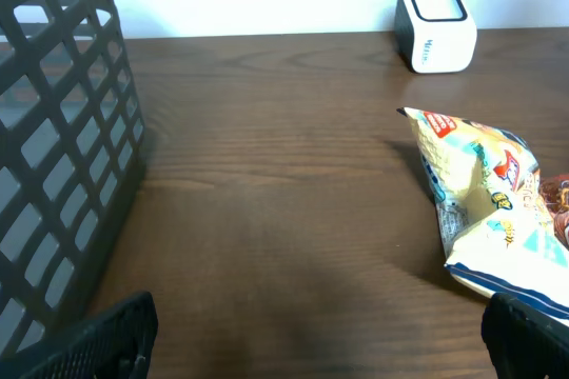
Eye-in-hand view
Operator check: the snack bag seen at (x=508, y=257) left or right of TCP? right
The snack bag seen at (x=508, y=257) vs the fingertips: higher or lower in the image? higher
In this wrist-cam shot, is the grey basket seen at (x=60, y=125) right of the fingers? no
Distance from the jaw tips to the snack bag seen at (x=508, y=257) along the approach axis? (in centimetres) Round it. 8 cm
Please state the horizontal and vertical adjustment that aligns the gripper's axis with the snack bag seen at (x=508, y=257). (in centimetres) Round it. right by 10 cm, down by 4 cm
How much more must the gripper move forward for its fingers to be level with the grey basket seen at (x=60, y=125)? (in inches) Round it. 4 in
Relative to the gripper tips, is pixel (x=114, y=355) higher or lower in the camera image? lower
